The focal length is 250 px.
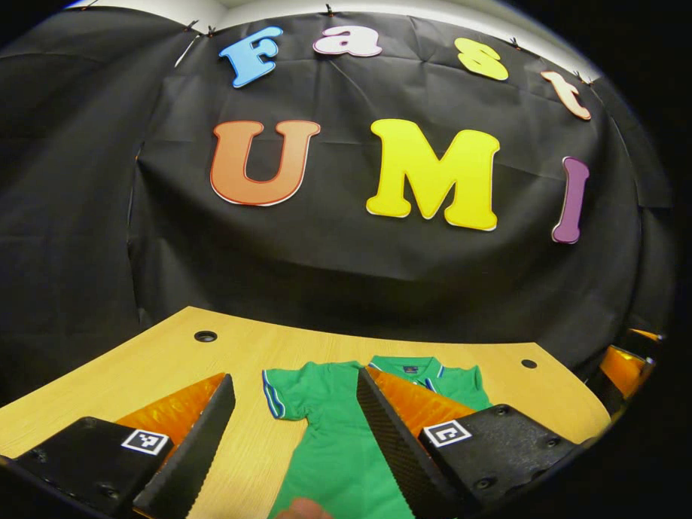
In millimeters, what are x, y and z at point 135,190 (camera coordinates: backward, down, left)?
(-513, -259, 644)

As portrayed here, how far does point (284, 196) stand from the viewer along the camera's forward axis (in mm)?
534

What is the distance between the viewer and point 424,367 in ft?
1.440

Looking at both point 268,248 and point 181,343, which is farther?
point 268,248

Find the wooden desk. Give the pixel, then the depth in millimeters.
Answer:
[135,379], 222 millimeters

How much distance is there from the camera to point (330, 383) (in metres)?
0.352

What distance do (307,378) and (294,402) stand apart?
0.066 m

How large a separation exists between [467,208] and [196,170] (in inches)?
27.66

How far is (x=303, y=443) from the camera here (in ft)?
0.700

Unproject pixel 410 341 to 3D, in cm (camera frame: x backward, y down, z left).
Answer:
(-56.3, 23.0, -17.1)

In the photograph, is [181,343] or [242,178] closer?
[181,343]

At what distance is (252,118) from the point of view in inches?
20.19

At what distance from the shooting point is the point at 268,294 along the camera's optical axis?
0.576 metres

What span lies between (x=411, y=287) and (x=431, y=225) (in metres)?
0.171

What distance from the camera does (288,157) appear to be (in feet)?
1.726

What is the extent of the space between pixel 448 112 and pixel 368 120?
0.727ft

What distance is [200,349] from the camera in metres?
0.372

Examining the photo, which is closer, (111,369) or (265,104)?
(111,369)
